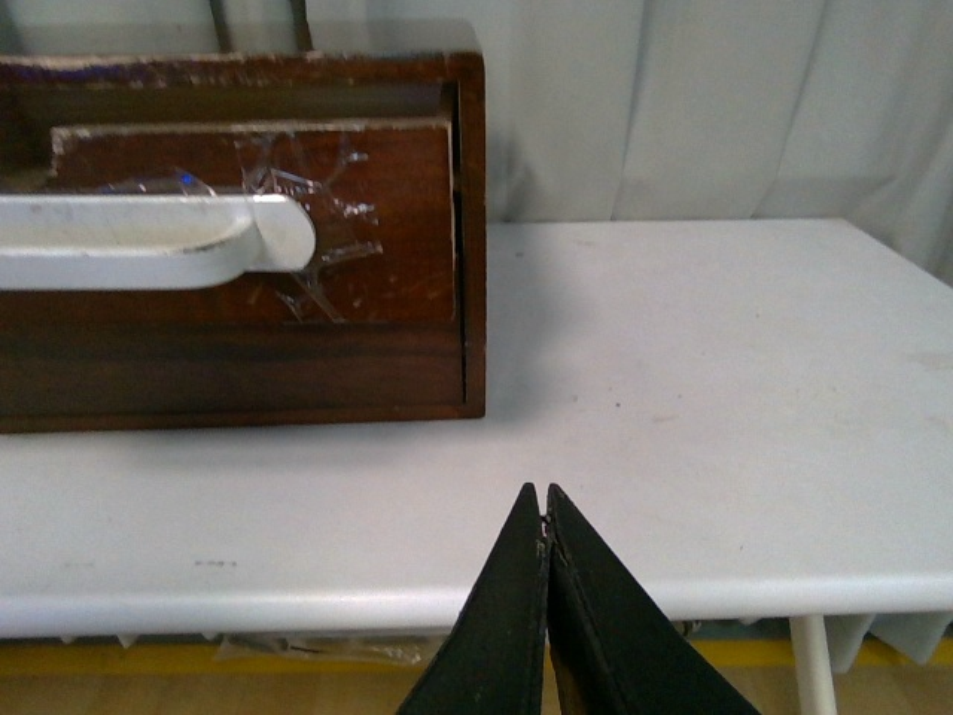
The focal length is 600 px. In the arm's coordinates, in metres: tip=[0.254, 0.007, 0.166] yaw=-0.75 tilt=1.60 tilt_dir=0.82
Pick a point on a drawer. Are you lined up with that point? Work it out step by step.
Drawer: at (387, 209)
Going straight down, the gripper lands: below the image
Offset right in the image ≈ -0.042 m
Offset up in the image ≈ 0.155 m
Image right, in the arm's axes = (cos(yaw), sin(yaw)) = (cos(-0.75), sin(-0.75)) = (0.732, -0.682)
Image up, in the arm's axes = (-sin(yaw), cos(yaw)) = (0.682, 0.732)
Move = offset right * image right + offset up * image up = -0.042 * (0.732, -0.682) + 0.155 * (0.682, 0.732) = (0.075, 0.142) m
New position = tip + move = (0.254, 0.007) + (0.075, 0.142) = (0.329, 0.149) m
Length of the move = sqrt(0.075^2 + 0.142^2) = 0.161 m
Lined up (within 0.02 m)? 0.161 >= 0.02, so no
